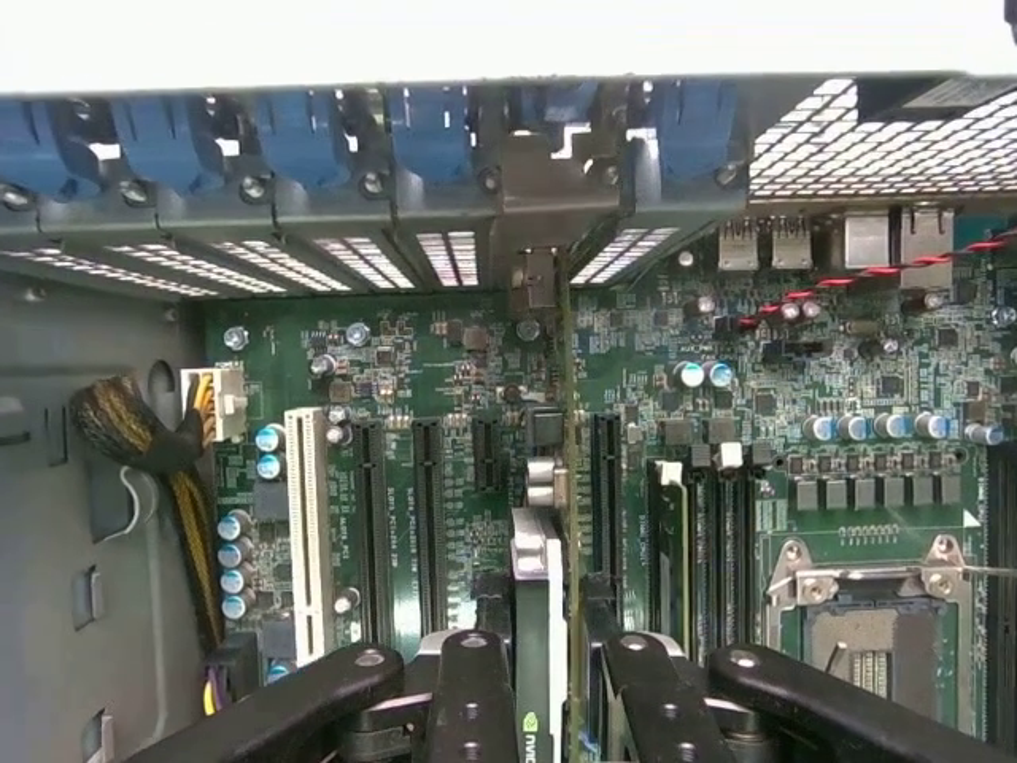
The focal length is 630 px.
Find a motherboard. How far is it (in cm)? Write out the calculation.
Position in the image: (779, 468)
Edges: (246, 436), (986, 494)
Span in pixels = √((986 - 246)² + (494 - 436)²) = 742 px
True span ≈ 26.6 cm
Depth = focal length · true span / span in pixels = 630 · 26.6 / 742 = 22.6 cm
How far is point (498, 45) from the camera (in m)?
0.067
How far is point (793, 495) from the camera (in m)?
0.223
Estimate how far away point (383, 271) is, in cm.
16.6
